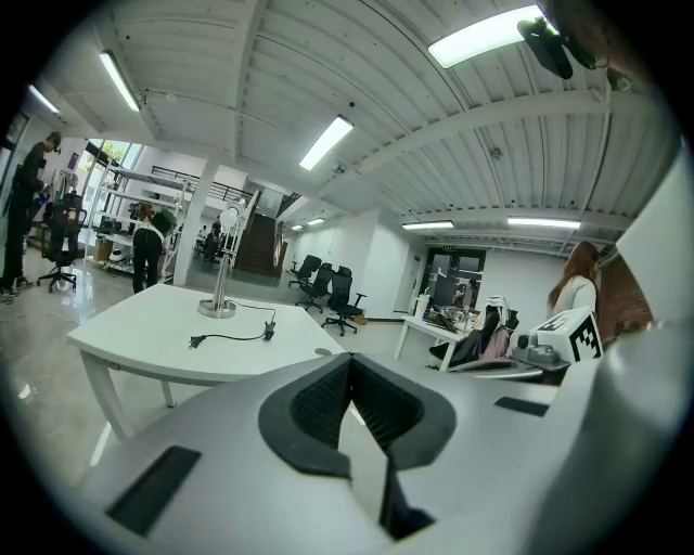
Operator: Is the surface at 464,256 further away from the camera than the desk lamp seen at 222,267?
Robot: Yep.
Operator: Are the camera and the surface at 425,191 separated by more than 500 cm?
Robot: Nope.
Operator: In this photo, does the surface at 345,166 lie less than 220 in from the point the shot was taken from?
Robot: Yep.
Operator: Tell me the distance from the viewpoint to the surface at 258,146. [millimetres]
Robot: I'd estimate 2264 mm.
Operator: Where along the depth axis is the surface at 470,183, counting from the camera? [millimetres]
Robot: 1997 mm or so.
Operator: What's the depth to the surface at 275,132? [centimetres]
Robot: The depth is 190.5 cm.
